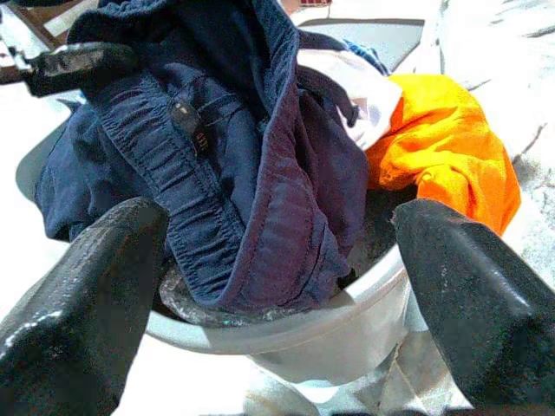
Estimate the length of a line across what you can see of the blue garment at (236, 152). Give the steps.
True size ≈ 21.3 cm
Endpoints: (71, 118), (366, 180)
Size in the image = sqrt((366 - 71)^2 + (180 - 118)^2) = 301 px
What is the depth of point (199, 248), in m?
0.19
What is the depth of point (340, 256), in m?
0.18
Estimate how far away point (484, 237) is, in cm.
7.1
